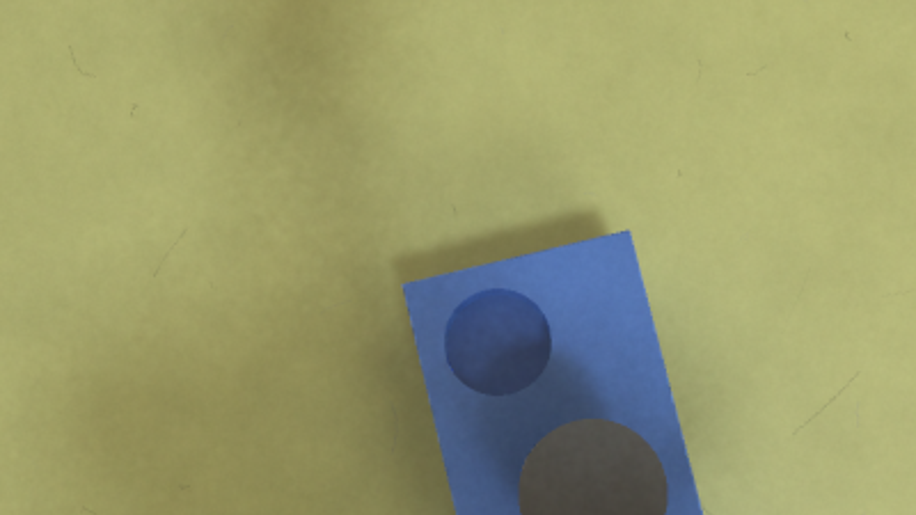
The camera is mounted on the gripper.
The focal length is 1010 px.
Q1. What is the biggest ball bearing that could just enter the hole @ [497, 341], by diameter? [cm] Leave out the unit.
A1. 2.6

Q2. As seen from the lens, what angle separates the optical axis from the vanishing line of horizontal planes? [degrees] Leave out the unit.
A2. 78

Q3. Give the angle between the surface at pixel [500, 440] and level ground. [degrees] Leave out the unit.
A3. 0

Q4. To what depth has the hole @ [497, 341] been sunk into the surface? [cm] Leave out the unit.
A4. 1.0

